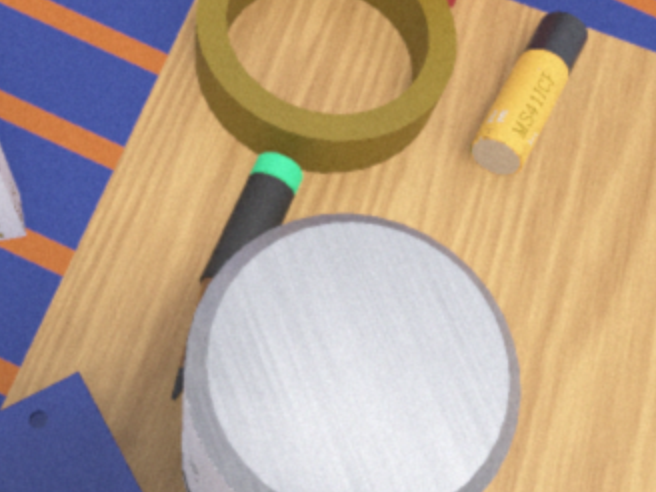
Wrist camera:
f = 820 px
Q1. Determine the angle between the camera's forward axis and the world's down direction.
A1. 25°.

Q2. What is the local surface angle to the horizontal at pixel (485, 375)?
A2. 0°.

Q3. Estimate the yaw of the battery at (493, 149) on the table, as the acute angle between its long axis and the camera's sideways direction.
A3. 62°.

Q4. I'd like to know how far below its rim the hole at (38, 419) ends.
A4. 0.3 centimeters.

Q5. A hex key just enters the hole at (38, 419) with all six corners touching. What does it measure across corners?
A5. 0.6 centimeters.

